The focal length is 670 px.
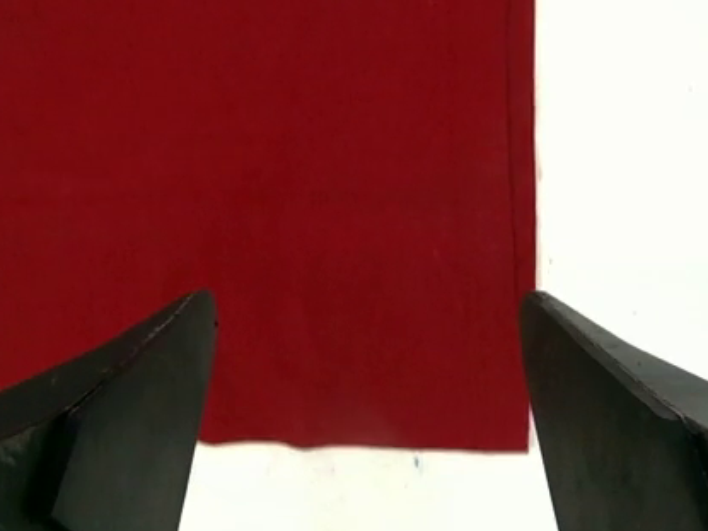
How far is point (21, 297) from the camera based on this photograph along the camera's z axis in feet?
1.065

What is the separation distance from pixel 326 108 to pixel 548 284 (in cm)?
12.8

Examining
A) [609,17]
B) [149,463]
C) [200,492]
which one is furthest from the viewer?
[200,492]

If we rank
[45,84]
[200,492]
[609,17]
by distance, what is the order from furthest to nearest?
[200,492], [45,84], [609,17]

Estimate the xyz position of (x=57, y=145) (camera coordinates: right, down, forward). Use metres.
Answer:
(-0.137, -0.055, 0.309)

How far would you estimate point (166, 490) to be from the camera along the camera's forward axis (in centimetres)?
11.8

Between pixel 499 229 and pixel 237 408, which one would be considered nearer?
pixel 499 229

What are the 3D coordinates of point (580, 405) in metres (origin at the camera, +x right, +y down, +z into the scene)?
(0.037, 0.023, 0.109)

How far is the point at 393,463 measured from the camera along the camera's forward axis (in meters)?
0.326

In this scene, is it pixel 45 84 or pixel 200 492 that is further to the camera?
pixel 200 492

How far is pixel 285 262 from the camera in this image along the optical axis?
311 mm

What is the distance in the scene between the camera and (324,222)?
1.006 ft

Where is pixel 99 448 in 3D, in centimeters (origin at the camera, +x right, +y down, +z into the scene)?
(-3.3, 2.4, 9.0)

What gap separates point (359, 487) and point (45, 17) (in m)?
0.263

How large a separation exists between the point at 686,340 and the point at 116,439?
0.277 meters

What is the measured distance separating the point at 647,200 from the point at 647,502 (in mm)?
237

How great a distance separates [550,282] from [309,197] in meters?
0.116

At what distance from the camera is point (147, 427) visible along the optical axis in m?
0.107

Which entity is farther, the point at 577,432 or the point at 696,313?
the point at 696,313

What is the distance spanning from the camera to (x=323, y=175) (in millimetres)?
303

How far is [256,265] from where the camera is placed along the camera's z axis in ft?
1.027

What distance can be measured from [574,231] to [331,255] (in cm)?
11.0

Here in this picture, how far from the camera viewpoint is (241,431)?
32.9cm
